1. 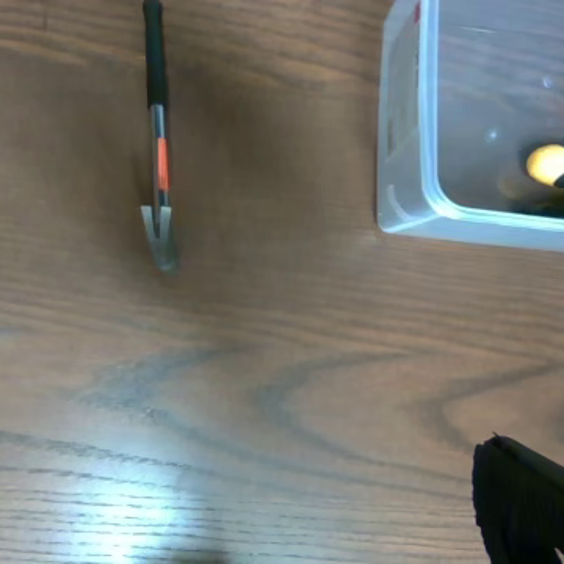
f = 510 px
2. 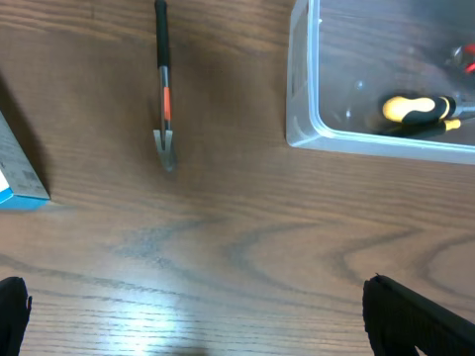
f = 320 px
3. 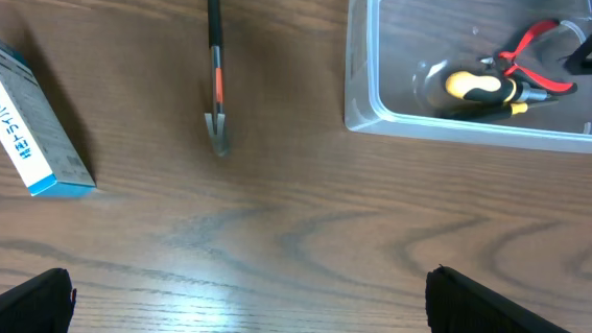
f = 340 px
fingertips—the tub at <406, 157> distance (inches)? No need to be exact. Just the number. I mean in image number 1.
9

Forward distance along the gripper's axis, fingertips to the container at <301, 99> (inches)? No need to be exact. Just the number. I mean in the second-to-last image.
9

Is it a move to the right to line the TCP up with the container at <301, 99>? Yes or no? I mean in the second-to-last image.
Yes.

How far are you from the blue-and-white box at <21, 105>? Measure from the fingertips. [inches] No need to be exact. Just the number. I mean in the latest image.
10

